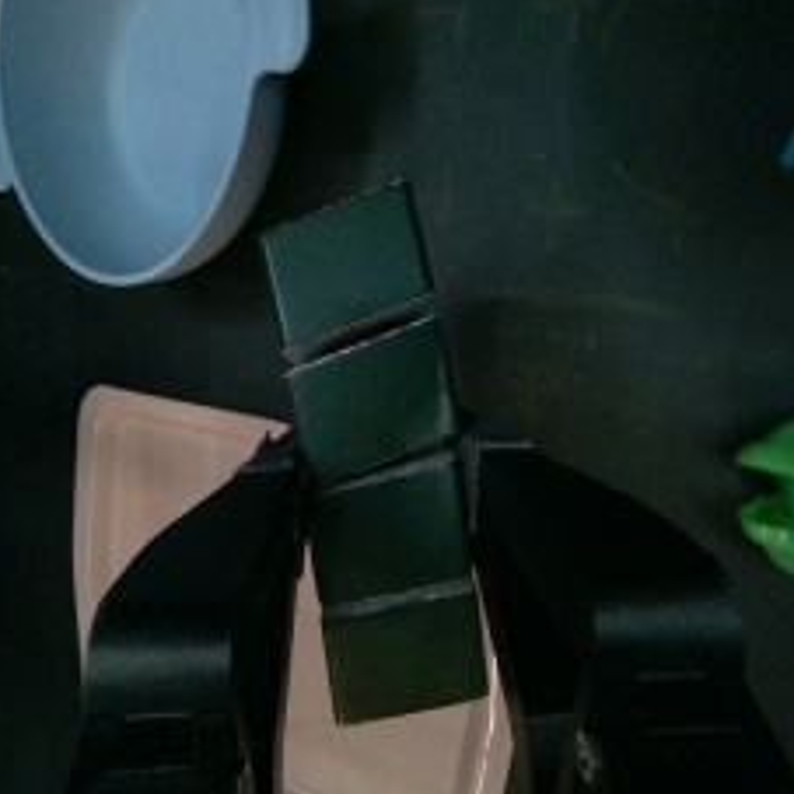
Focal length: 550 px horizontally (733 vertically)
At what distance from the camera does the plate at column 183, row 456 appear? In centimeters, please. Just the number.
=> 24.2
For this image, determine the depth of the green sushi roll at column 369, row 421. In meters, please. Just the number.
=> 0.120
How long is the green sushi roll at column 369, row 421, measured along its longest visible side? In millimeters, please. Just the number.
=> 33
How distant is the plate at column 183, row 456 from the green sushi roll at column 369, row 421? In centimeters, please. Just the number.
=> 14.6
